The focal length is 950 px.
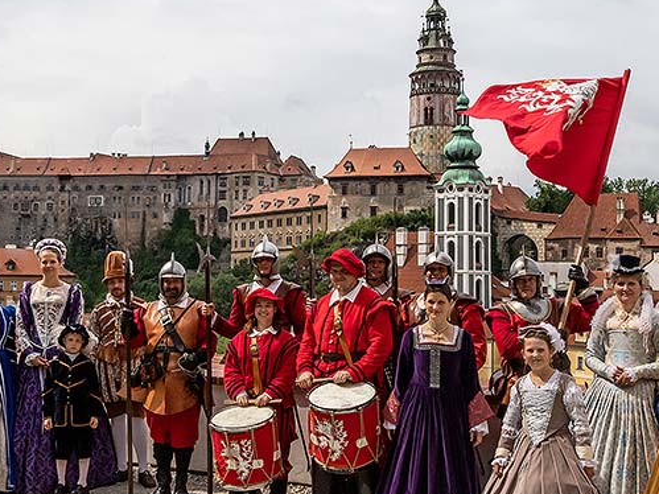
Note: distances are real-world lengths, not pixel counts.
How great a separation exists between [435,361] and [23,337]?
10.7 ft

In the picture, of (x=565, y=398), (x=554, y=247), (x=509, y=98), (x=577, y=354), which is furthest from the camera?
(x=554, y=247)

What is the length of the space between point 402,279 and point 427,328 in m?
47.1

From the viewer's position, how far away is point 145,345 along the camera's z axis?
6787mm

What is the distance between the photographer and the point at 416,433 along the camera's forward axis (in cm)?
523

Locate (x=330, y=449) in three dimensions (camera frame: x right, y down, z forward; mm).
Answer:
(7, 1164, 5455)

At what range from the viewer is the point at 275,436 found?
5.79 meters

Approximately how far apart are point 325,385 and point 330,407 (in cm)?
34

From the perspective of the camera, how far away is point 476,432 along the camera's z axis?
5.22 meters

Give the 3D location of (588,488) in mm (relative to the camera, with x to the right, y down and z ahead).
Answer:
(1276, 1189, 4694)

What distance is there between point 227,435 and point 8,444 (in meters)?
2.13

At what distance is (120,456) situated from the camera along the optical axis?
288 inches

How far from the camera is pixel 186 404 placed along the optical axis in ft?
21.5

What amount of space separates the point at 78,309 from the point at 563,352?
356 centimetres

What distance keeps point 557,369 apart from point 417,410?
793 millimetres

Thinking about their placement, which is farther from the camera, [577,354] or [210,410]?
[577,354]

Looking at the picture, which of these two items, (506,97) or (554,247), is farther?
(554,247)

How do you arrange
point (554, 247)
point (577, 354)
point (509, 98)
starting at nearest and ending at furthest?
point (509, 98) → point (577, 354) → point (554, 247)

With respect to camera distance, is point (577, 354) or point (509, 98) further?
point (577, 354)

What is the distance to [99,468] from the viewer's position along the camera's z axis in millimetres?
6980

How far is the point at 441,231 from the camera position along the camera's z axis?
71.7m

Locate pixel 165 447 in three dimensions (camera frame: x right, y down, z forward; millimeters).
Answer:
(-1156, 1413, 6700)

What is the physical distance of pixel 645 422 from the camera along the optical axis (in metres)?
5.07
